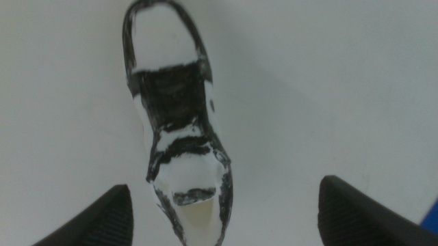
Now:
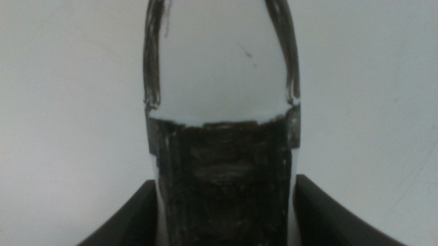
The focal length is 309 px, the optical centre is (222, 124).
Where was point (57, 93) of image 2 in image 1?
[79, 177]
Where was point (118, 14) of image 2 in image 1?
[131, 114]
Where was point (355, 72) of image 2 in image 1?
[304, 144]
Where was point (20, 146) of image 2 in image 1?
[42, 225]
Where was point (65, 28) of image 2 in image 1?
[89, 126]
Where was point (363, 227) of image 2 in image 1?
on the gripper
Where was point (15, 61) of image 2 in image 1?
[45, 154]
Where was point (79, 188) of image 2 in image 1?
out of view
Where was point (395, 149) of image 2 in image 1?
hidden
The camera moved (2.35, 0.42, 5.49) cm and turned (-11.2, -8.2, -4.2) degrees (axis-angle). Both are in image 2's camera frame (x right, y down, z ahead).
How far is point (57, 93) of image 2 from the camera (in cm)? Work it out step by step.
Match in image 1: (79, 177)
Lens distortion: small
Corrected for the turn = (79, 177) rotated by (11.2, 8.2, 4.2) degrees = (130, 107)
Disparity in x = 130 - 57 = 73 px
Pixels from centre = 130 - 222 = -92 px
Depth = (focal length * move right - pixels from centre * move ahead) / disparity = (309 * 2.35 - (-92) * 5.49) / 73 = (726.15 - (-505.08)) / 73 = 1231.23 / 73 = 16.9 cm
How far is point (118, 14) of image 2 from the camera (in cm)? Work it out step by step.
Match in image 1: (131, 114)
Lens distortion: small
Corrected for the turn = (131, 114) rotated by (11.2, 8.2, 4.2) degrees = (179, 49)
Disparity in x = 179 - 118 = 61 px
Pixels from centre = 179 - 222 = -43 px
Depth = (focal length * move right - pixels from centre * move ahead) / disparity = (309 * 2.35 - (-43) * 5.49) / 61 = (726.15 - (-236.07)) / 61 = 962.22 / 61 = 15.8 cm
